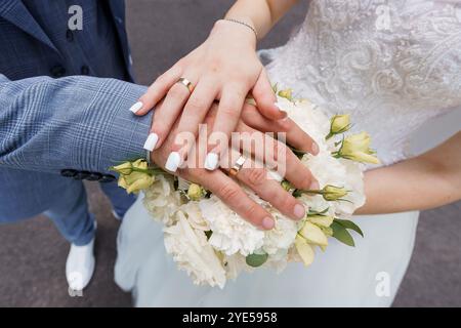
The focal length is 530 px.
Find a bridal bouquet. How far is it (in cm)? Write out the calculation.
Location: (238, 238)
Opposite edges: (164, 238), (377, 162)
Size in pixels = √((377 − 164)² + (238 − 162)²) = 226 px
Actual size ≈ 24.0 cm
Depth = focal length × actual size ÷ size in pixels = 530 × 24.0 ÷ 226 = 56.3 cm
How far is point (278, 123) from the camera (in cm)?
58.5
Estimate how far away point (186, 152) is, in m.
0.555
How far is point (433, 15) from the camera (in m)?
0.656
